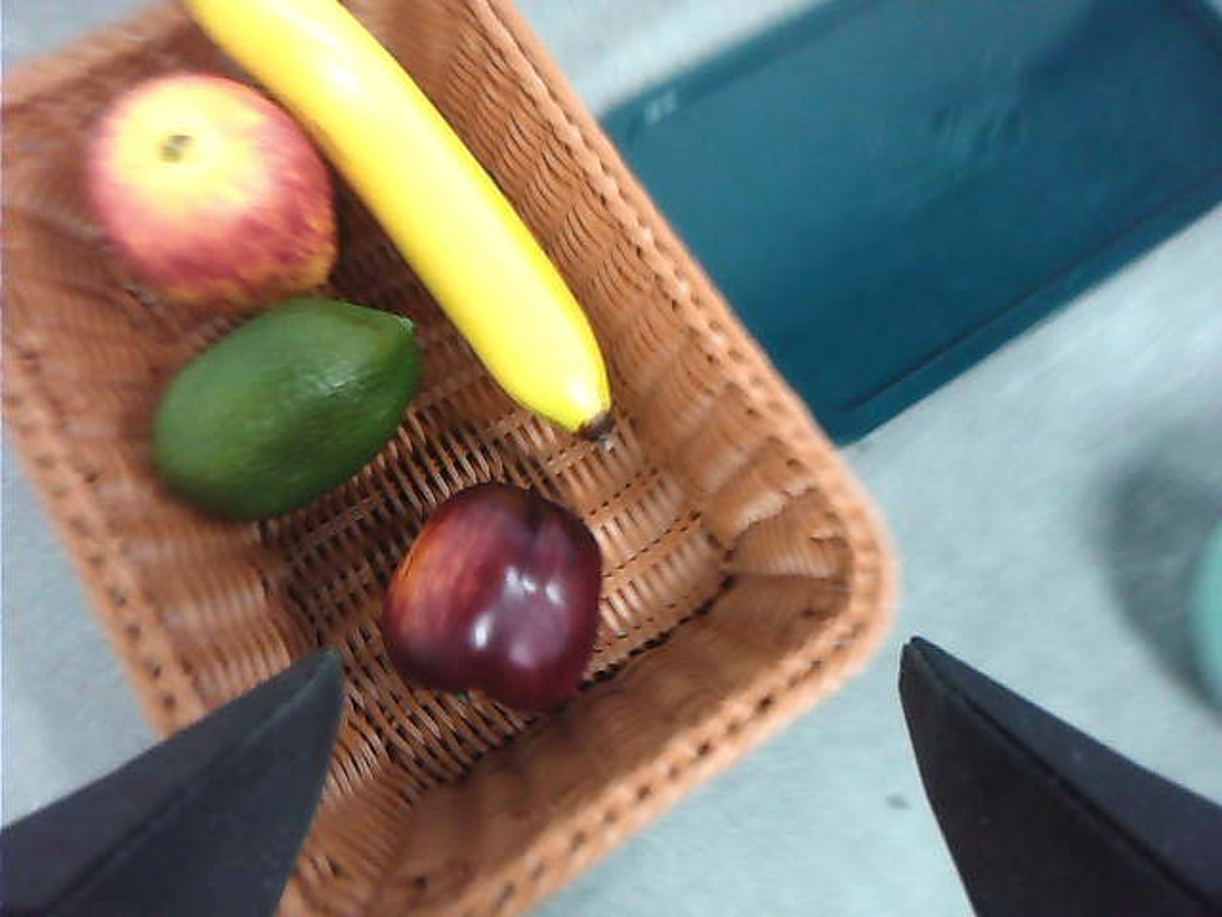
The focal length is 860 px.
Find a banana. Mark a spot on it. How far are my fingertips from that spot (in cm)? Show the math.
Where the fingertips would meet: pixel (632, 668), depth ≈ 12.3 cm
Banana: pixel (308, 48), depth ≈ 27.0 cm
Ahead = object depth − fingertip depth = 27.0 − 12.3 = 14.7 cm
Right of the fingertips ≈ -9.9 cm
Down from the fingertips ≈ -15.7 cm
Distance = √(ahead² + right² + down²) = √(14.7² + (-9.9)² + (-15.7)²) = 23.7 cm
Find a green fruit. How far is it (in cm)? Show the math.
Pixel: (277, 411)
Edges: (171, 486), (410, 322)
Span in pixels = √((410 − 171)² + (486 − 322)²) = 290 px
Physical span ≈ 8.6 cm
Depth = focal length × physical span ÷ span in pixels = 860 × 8.6 ÷ 290 = 25.5 cm
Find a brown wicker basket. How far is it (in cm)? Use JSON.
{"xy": [745, 549], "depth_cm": 28.8}
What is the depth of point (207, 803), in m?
0.089
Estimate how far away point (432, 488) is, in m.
0.303
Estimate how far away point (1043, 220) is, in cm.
34.1
